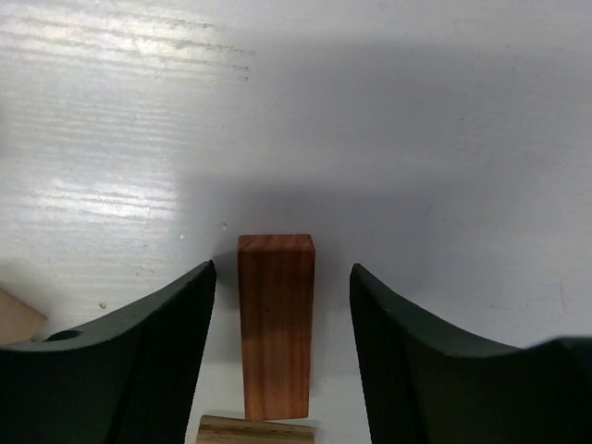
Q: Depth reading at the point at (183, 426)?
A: Approximately 4.3 inches.
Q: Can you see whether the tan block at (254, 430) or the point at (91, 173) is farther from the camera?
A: The tan block at (254, 430).
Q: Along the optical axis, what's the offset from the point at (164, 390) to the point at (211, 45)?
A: Approximately 1.1 inches.
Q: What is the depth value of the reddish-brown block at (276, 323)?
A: Approximately 5.7 inches.
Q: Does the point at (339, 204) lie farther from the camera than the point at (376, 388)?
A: Yes.
